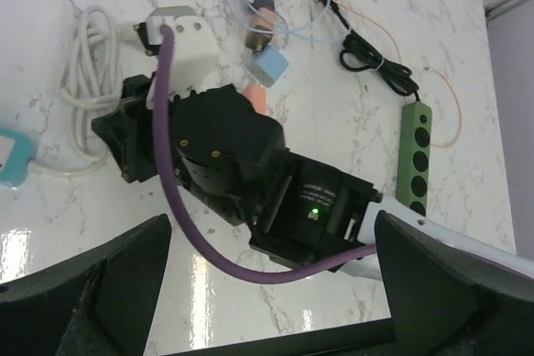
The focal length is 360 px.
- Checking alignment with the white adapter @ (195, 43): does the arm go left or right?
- left
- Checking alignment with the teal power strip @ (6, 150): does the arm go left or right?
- left
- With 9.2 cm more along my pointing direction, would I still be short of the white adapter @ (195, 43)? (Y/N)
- Y
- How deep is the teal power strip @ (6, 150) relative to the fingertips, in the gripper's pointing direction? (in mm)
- about 156 mm
